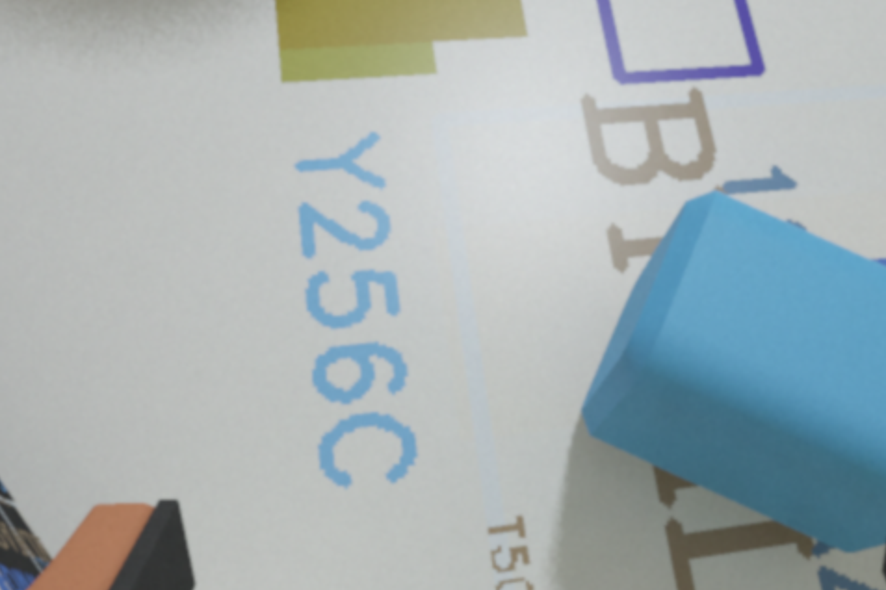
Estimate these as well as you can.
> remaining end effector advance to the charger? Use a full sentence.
The along-axis distance from the fingertips to the charger works out to 18mm.
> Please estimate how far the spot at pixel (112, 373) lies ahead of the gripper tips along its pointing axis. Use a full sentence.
Along the gripper's pointing direction, the spot at pixel (112, 373) lies ahead of the fingertips by 44mm.
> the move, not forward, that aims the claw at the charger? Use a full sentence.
To aim the arm at the charger, jog it 32mm to the right and 7mm up.
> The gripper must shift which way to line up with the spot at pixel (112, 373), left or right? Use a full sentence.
With the gripper as reference, the spot at pixel (112, 373) sits to the left.
